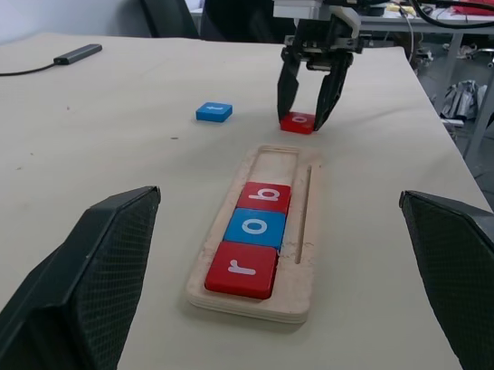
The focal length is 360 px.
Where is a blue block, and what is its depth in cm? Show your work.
Pixel: (257, 227)
Endpoints: (230, 222), (282, 232)
Size in pixels = √((282 − 230)² + (232 − 222)²) = 53 px
Real size ≈ 3.5 cm
Depth = focal length × real size / size in pixels = 360 × 3.5 / 53 = 23.8 cm
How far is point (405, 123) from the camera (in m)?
0.408
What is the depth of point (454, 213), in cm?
7.7
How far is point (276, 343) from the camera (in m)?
0.175
